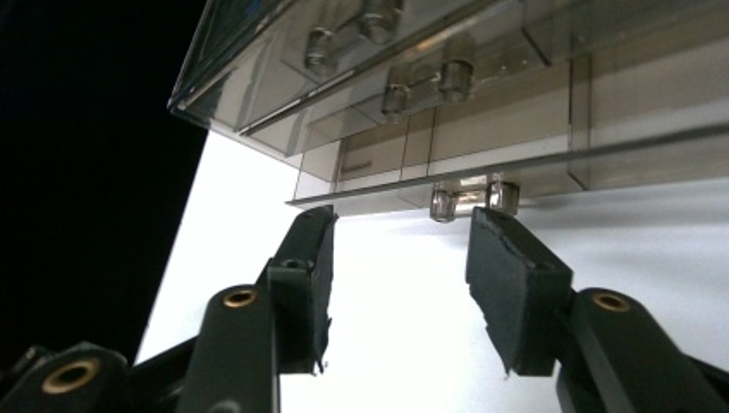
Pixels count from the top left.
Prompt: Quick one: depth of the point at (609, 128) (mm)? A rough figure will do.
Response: 128 millimeters

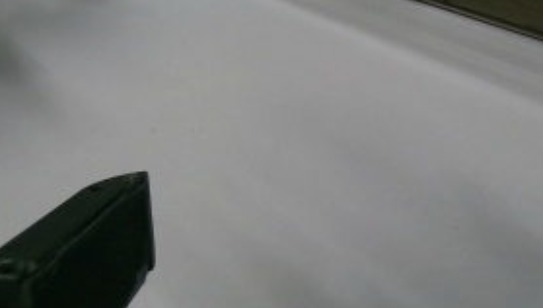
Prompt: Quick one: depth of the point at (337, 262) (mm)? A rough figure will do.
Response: 157 millimeters

